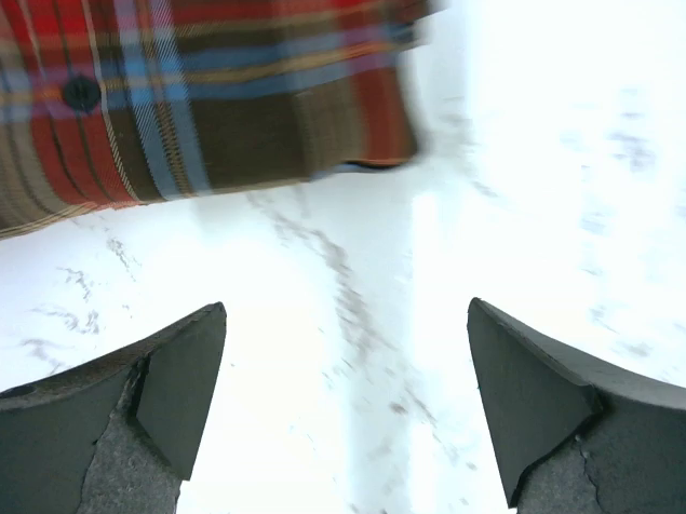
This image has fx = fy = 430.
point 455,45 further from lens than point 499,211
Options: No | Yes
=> No
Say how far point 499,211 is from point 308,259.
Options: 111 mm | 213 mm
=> 111 mm
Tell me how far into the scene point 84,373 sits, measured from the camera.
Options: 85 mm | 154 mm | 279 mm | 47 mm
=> 85 mm
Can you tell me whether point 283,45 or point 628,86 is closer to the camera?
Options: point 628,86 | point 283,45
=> point 283,45
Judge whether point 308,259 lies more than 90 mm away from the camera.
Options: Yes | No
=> Yes
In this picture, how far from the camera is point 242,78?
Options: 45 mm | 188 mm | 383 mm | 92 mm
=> 188 mm
